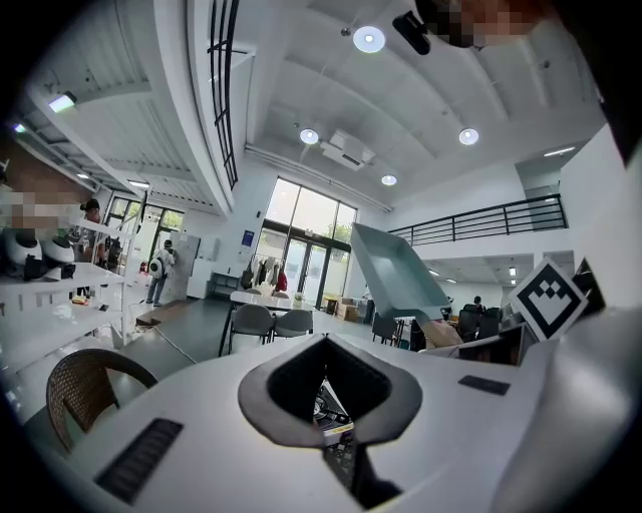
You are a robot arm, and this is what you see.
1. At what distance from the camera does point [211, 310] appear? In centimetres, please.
275.7 centimetres
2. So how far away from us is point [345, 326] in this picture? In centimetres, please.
384.2 centimetres
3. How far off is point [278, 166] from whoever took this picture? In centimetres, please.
476.2 centimetres
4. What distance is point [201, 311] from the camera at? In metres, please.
2.499 metres
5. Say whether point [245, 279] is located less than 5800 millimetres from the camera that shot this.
yes
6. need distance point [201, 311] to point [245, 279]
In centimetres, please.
150.7 centimetres
